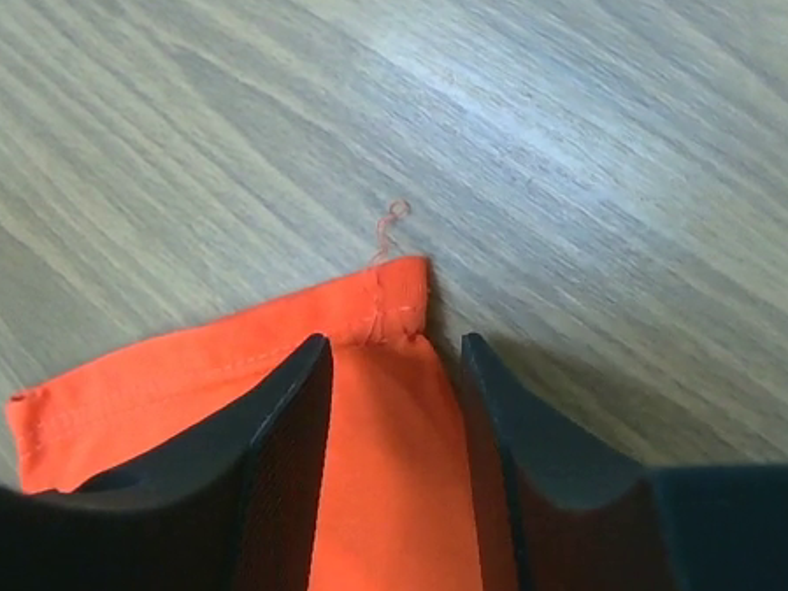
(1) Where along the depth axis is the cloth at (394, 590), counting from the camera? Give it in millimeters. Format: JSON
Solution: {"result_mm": 154}
